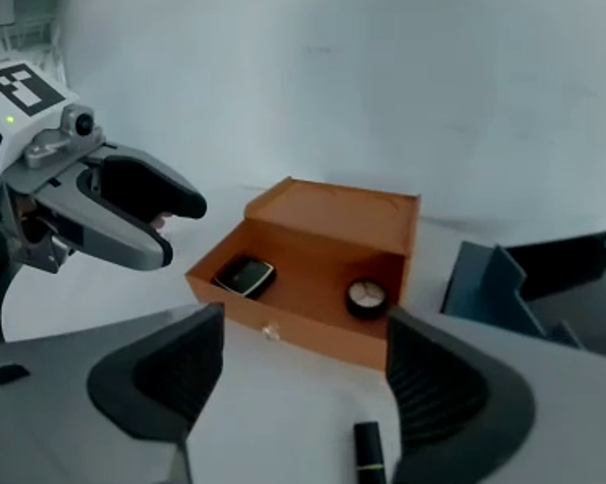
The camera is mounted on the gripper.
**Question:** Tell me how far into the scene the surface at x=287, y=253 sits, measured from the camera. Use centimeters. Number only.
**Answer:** 37.6

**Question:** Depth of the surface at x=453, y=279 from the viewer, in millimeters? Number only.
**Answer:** 231

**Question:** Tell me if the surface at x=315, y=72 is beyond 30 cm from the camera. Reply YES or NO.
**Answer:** YES

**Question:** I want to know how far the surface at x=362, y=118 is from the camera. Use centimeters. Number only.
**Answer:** 40.9

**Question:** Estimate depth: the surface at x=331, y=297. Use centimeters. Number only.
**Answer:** 31.1

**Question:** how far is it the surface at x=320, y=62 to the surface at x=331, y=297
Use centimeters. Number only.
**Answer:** 41.2

